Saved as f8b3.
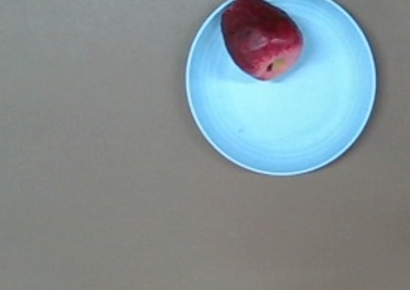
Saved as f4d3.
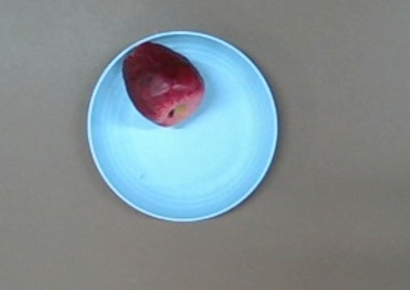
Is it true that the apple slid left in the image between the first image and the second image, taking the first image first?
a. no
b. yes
b
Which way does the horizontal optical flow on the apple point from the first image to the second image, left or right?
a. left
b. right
a
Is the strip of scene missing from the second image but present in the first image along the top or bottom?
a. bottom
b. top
a
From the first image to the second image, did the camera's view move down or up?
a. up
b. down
a
